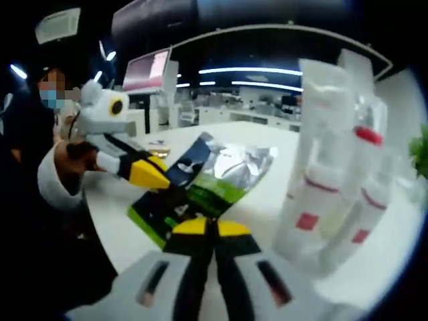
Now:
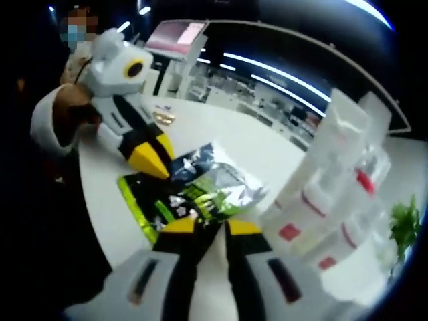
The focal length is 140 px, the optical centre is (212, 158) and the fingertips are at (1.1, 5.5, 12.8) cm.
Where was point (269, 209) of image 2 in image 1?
[284, 204]
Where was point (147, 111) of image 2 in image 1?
[137, 144]
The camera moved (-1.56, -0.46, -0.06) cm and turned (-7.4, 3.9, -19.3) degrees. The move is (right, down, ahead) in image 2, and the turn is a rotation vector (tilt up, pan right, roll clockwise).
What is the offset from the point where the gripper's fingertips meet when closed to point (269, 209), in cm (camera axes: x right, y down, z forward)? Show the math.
Match in image 1: (284, 204)
Lens distortion: large, but it mostly cancels out here
With the camera's turn undone = (284, 204) rotated by (7.4, -3.9, 19.3) degrees = (255, 202)
Disparity in x = 255 - 269 = -14 px
Pixels from centre = 255 - 212 = 43 px
Depth = (focal length · move right - pixels from centre · move ahead) / disparity = (140 · (-1.56) - 43 · (-0.06)) / (-14) = (-218.4 - (-2.58)) / (-14) = -215.82 / (-14) = 15.4 cm
Right of the camera ≈ 6.9 cm
Down from the camera ≈ 6.3 cm
From the fingertips = (right, down, depth) - fingertips = (6.9, 6.3, 15.4) - (1.1, 5.5, 12.8) = (5.8, 0.8, 2.6) cm
If I closed now, would that point be between the fingertips? no
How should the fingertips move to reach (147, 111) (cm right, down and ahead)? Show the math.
Match in image 1: (137, 144)
Lens distortion: too large to triangulate
Depth ≈ 17.5 cm
Right of the camera ≈ -9.2 cm
Down from the camera ≈ -6.7 cm
From the fingertips = (right, down, depth) - fingertips = (-9.2, -6.7, 17.5) - (1.1, 5.5, 12.8) = (-10.3, -12.2, 4.7) cm
If I closed now, would that point be between the fingertips? no
